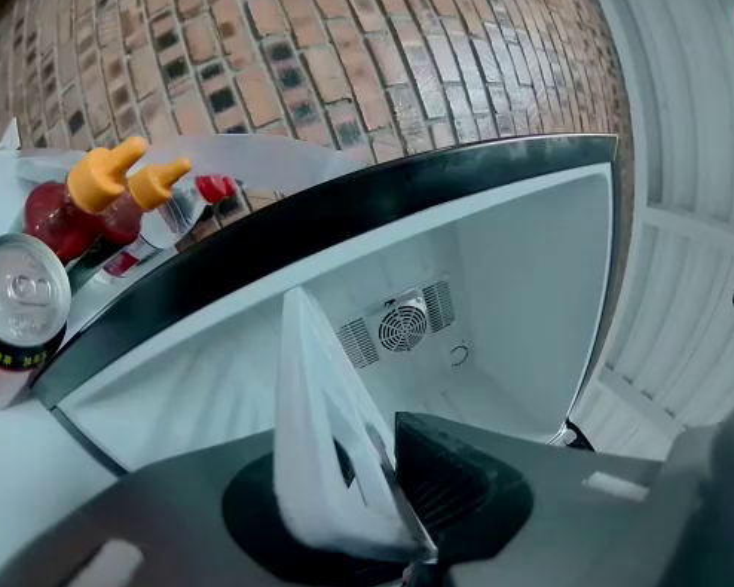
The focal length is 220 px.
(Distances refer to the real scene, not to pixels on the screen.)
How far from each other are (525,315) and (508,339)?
0.211 ft

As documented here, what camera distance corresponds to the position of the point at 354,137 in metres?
0.35

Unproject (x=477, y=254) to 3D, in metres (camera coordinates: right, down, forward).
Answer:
(0.158, -0.057, 0.300)

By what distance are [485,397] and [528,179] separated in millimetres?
392

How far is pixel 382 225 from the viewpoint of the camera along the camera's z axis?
0.08 m

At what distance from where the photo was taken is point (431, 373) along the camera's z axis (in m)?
0.41

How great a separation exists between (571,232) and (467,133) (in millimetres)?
371

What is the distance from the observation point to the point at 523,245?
8.58 inches

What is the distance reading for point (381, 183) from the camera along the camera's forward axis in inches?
3.03

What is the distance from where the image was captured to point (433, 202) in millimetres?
83

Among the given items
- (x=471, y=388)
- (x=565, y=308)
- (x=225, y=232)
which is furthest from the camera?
(x=471, y=388)

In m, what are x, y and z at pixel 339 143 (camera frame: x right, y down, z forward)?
(-0.048, -0.263, 0.353)

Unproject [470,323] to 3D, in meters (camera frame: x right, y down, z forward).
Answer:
(0.190, 0.053, 0.387)

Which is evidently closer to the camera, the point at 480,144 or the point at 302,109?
the point at 480,144

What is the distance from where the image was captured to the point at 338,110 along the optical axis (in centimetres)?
33.0

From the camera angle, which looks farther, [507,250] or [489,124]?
[489,124]

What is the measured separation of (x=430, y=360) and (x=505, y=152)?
366 millimetres

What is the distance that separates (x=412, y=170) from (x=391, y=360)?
0.33 m

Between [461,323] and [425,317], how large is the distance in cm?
8.0

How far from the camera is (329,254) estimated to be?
80 millimetres

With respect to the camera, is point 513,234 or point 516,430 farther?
point 516,430

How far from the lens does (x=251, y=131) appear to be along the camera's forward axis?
1.006 feet

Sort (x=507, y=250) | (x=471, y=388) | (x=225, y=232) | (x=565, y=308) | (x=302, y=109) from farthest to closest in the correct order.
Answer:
(x=471, y=388) → (x=302, y=109) → (x=507, y=250) → (x=565, y=308) → (x=225, y=232)
